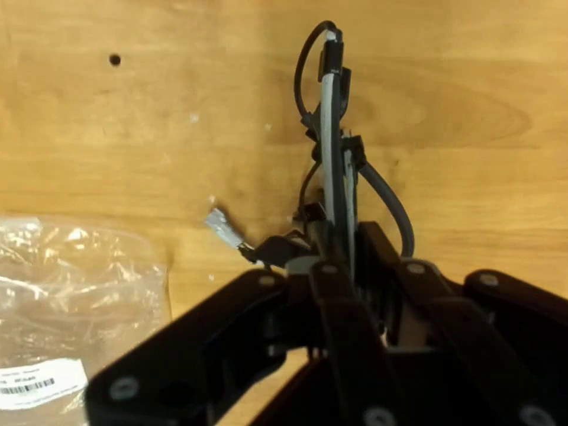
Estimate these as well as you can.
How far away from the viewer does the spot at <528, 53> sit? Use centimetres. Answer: 37.0 cm.
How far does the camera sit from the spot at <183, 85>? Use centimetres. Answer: 35.5 cm.
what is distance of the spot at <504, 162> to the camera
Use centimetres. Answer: 39.3 cm.
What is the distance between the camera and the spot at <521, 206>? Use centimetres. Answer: 40.6 cm.
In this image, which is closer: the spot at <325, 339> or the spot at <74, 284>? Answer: The spot at <325, 339>.
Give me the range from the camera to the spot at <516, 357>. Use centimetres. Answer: 8.4 cm.
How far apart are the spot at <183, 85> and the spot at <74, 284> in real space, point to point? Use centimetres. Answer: 20.8 cm.
